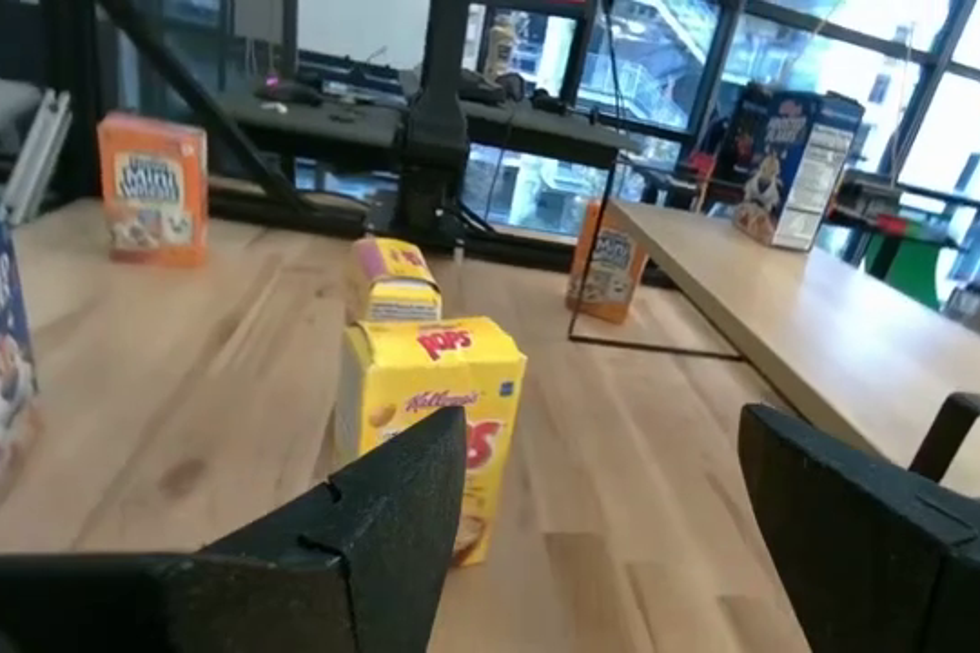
**Hooking the blue cereal box at (0, 410) and towing it leftward across the picture would take it which way, toward the centre or away from the centre?**
Away from the centre

**Does the orange cereal box at (153, 151) come before or after the image centre in a left-to-right scan?**
Before

